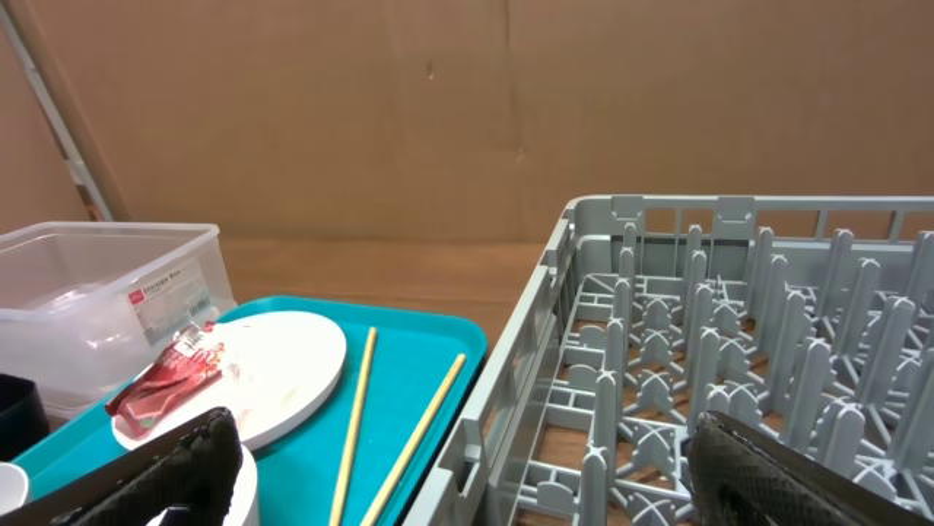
To get to the teal tray near 423,338, must the red wrapper move right or left in the picture? Answer: Right.
Seen in this image, does the plate near 286,344 lie left or right of the gripper? Answer: Left.
Is it true that advancing the gripper 0.2 metres would make its fingertips overshoot the teal tray near 423,338? True or false? Answer: False.
